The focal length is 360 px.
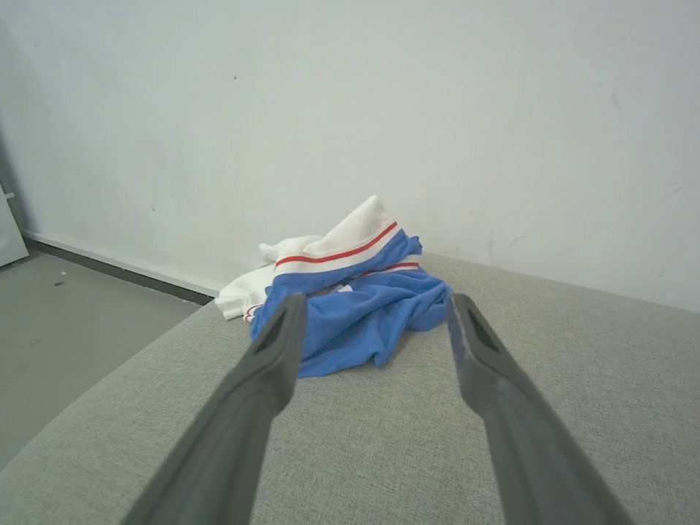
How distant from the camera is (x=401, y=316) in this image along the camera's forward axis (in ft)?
1.050

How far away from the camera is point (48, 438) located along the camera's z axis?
28.4 cm

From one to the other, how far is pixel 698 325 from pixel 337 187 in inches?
22.70

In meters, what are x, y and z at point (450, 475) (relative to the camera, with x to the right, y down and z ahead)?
(0.063, 0.133, 0.221)

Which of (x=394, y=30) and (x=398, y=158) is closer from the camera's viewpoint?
(x=394, y=30)

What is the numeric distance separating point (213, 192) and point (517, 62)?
67.1 centimetres

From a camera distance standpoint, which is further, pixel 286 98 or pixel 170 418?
pixel 286 98

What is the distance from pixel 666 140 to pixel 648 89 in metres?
0.074

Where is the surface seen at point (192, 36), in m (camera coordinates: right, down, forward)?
(-0.297, -0.425, 0.691)

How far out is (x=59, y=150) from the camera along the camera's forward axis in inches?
41.39

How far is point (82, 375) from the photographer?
0.846 meters

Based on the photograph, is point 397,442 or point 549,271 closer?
point 397,442

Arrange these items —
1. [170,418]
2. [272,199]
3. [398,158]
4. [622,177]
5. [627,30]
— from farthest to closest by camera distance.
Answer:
[272,199], [398,158], [622,177], [627,30], [170,418]

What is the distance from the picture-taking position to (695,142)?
417 millimetres

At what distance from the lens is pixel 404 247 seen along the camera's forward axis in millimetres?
401

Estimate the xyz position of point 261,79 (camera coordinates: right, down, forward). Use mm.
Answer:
(-161, -335, 668)

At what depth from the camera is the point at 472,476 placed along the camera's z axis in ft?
0.719

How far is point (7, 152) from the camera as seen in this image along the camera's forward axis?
1179mm

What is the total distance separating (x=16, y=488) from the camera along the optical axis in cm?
25.5

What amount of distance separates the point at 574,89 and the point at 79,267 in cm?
148.0

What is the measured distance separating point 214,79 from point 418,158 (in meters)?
0.430

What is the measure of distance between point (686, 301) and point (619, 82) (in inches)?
13.97

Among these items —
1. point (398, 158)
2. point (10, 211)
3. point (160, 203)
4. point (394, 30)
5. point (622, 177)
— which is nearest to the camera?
point (622, 177)
